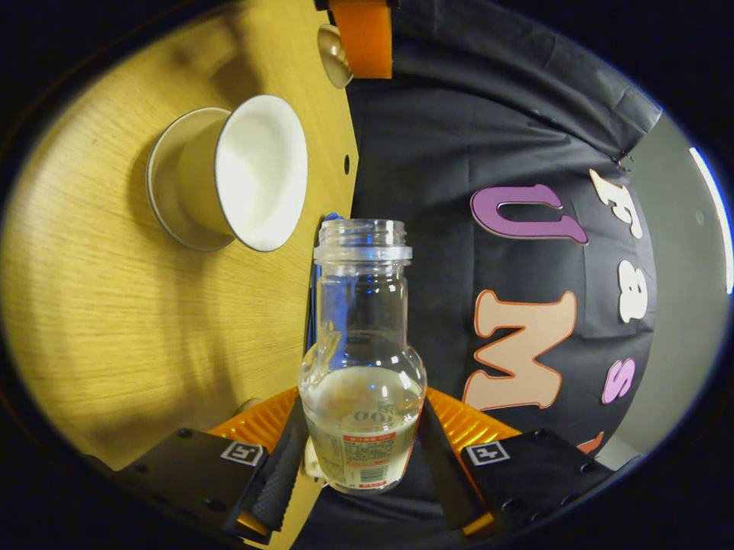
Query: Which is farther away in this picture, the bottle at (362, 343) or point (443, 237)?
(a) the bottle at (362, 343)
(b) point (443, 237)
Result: (b) point (443, 237)
